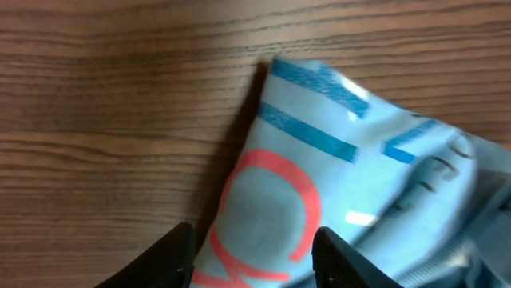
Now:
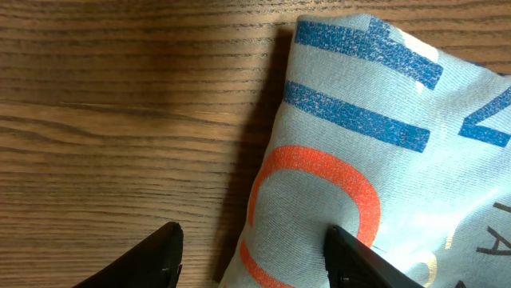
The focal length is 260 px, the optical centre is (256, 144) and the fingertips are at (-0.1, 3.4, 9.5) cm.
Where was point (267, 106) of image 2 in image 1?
[241, 127]
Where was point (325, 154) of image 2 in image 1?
[282, 158]
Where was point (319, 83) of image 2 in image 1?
[283, 105]
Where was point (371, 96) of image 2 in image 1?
[318, 118]
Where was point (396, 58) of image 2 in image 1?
[336, 93]
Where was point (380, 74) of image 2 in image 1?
[324, 103]
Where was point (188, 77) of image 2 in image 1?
[187, 107]
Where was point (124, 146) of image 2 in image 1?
[137, 163]
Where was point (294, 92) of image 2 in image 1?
[264, 109]
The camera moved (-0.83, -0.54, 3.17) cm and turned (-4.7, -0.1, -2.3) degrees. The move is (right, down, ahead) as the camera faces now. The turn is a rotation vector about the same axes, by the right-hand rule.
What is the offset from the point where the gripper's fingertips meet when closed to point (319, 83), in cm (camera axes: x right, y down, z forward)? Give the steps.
Match in image 1: (283, 105)
Lens distortion: small
Without the rotation = (283, 105) rotated by (4.7, 0.1, 2.3) degrees = (286, 84)
Shift in x = 286 − 319 = -33 px
Pixels from centre = 286 − 256 = 30 px
Depth = (focal length × move right − pixels from centre × move ahead) ÷ shift = (260 × (-0.83) − 30 × 3.17) ÷ (-33) = (-215.8 − 95.1) ÷ (-33) = -310.9 ÷ (-33) = 9.4 cm
Right of the camera = (x − centre x) × depth ÷ focal length = (319 − 256) × 9.4 ÷ 260 = 2.3 cm
Down from the camera = (y − centre y) × depth ÷ focal length = (83 − 144) × 9.4 ÷ 260 = -2.2 cm
Offset = (right, down, depth) − fingertips = (2.3, -2.2, 9.4) − (-0.1, 3.4, 9.5) = (2.4, -5.6, -0.1) cm
Is that point where the fingertips would close? no
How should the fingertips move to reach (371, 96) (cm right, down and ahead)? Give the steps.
Match in image 1: (318, 118)
Lens distortion: small
Without the rotation = (318, 118) rotated by (4.7, 0.1, 2.3) degrees = (321, 99)
Shift in x = 321 − 371 = -50 px
Pixels from centre = 321 − 256 = 65 px
Depth = (focal length × move right − pixels from centre × move ahead) ÷ shift = (260 × (-0.83) − 65 × 3.17) ÷ (-50) = (-215.8 − 206.05) ÷ (-50) = -421.85 ÷ (-50) = 8.4 cm
Right of the camera = (x − centre x) × depth ÷ focal length = (371 − 256) × 8.4 ÷ 260 = 3.7 cm
Down from the camera = (y − centre y) × depth ÷ focal length = (96 − 144) × 8.4 ÷ 260 = -1.6 cm
Offset = (right, down, depth) − fingertips = (3.7, -1.6, 8.4) − (-0.1, 3.4, 9.5) = (3.8, -5.0, -1.1) cm
Is that point where the fingertips would close? no
